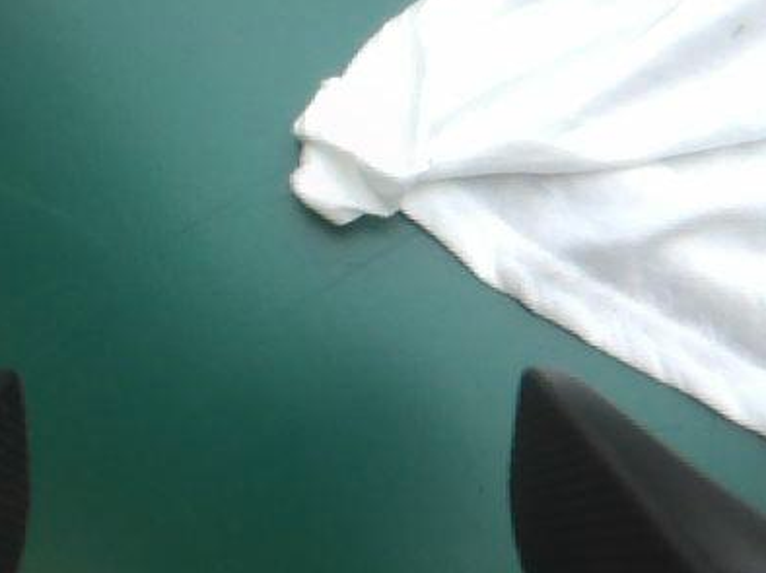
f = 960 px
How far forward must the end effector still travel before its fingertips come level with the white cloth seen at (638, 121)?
20.1 cm.
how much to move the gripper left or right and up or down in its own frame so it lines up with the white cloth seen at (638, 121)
Right 12.2 cm / down 2.0 cm.
